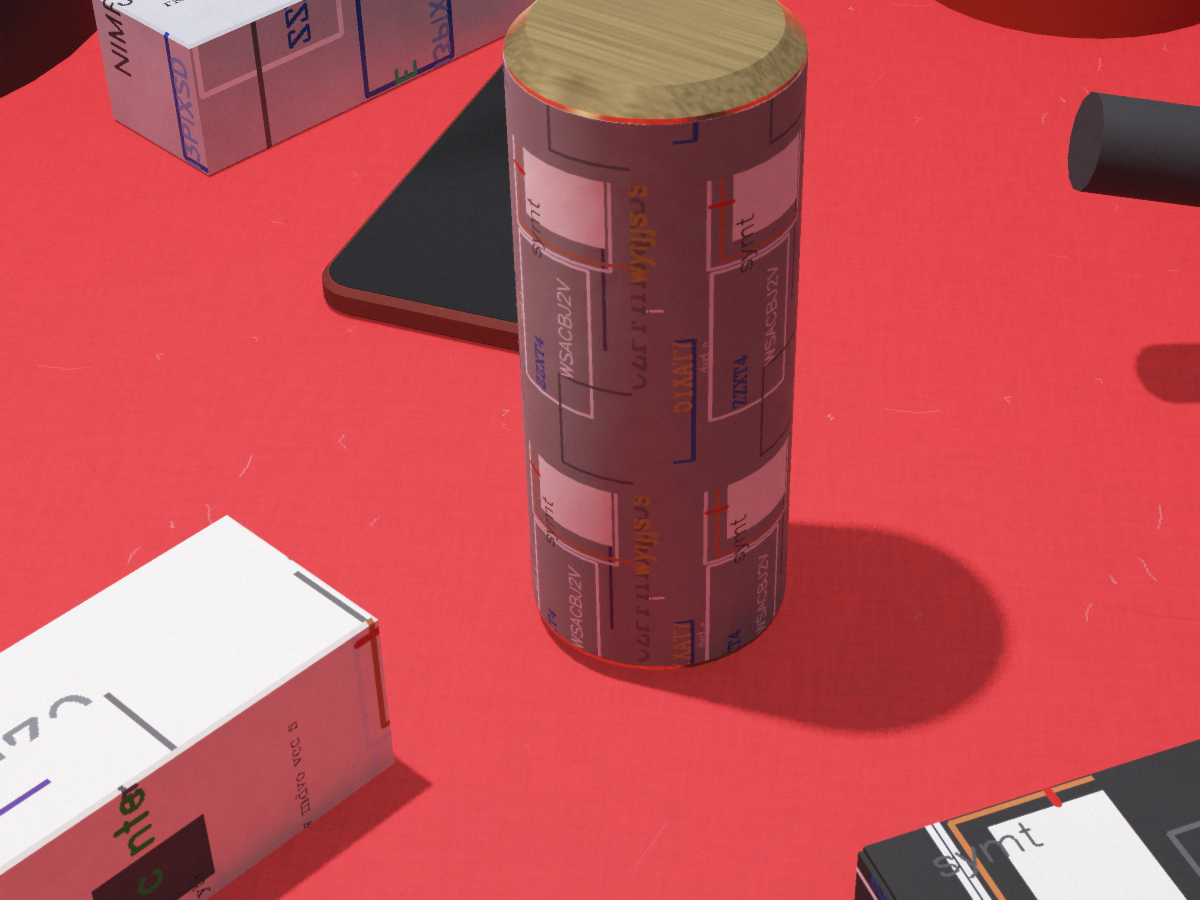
Seen from the camera, the spot at [1157, 768] lies at a depth of 39.4cm.
Out of the can at pixel [657, 315] and the spot at [1162, 115], closest to the camera is the can at pixel [657, 315].
From the lens, the spot at [786, 14] is about 38.0cm away.
From where the picture was taken, the spot at [387, 610] is about 45.9cm away.
The camera depth at the spot at [621, 373] is 39.3cm.
The depth of the spot at [1155, 90] is 62.3cm.
